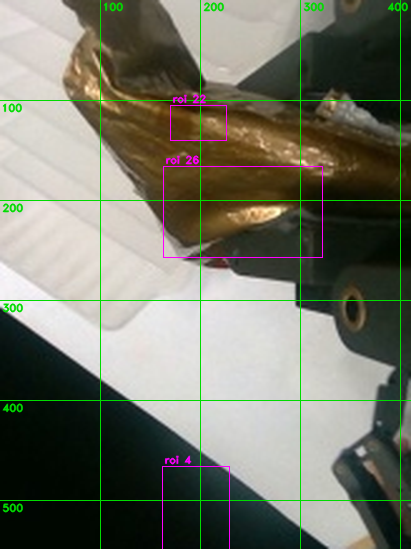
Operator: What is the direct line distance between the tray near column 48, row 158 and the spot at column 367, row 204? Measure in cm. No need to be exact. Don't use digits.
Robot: twenty-six centimetres
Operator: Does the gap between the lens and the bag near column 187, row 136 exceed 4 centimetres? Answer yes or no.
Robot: yes
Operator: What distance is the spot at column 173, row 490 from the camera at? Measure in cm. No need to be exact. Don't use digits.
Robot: fifty-seven centimetres
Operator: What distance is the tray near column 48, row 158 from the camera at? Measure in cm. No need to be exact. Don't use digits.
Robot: thirty-one centimetres
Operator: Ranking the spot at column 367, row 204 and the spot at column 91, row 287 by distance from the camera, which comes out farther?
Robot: the spot at column 91, row 287
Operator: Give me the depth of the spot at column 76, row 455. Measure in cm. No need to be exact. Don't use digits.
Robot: fifty-seven centimetres
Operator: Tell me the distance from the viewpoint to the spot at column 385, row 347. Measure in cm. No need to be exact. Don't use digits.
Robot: seven centimetres
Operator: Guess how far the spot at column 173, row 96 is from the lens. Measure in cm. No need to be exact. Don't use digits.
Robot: eight centimetres
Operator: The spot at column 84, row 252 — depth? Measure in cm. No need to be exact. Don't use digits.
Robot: thirty-four centimetres
